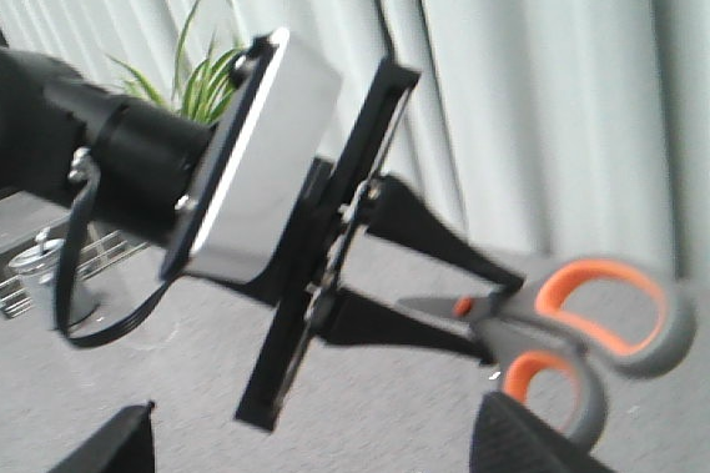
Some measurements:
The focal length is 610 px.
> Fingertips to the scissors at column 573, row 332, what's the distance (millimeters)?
The separation between the fingertips and the scissors at column 573, row 332 measures 148 millimeters.
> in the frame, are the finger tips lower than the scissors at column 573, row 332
Yes.
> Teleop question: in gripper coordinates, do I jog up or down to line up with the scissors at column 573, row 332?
In the end effector's frame, the vertical direction toward the scissors at column 573, row 332 is down.
